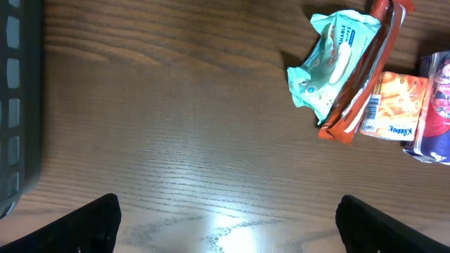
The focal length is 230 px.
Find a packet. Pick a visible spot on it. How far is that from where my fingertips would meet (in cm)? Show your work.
Where the fingertips would meet: pixel (224, 207), depth: about 9.5 cm
Packet: pixel (392, 109), depth: about 25.2 cm
Forward = object depth - fingertip depth = 25.2 - 9.5 = 15.7 cm
Right of the fingertips: about 18.6 cm
Down from the fingertips: about -5.3 cm
Distance = sqrt(forward^2 + right^2 + down^2) = sqrt(15.7^2 + 18.6^2 + (-5.3)^2) = 24.9 cm
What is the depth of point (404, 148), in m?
0.279
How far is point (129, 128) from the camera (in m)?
0.271
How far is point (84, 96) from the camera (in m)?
0.264
